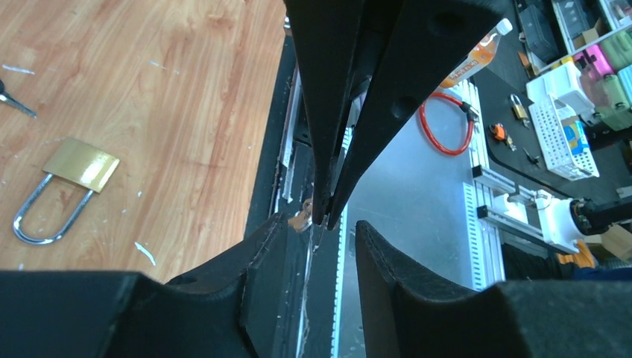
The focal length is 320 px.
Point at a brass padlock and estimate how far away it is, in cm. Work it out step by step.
Location: (80, 163)
Opposite edges: (30, 243), (93, 146)
Size in the image = √((93 - 30)² + (243 - 146)²) = 116 px
Real size ≈ 11.4 cm
Distance = focal length × real size / size in the image = 320 × 11.4 / 116 = 31.4 cm
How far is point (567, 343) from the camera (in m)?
0.031
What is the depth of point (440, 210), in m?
0.690
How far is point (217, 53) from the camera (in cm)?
51.2
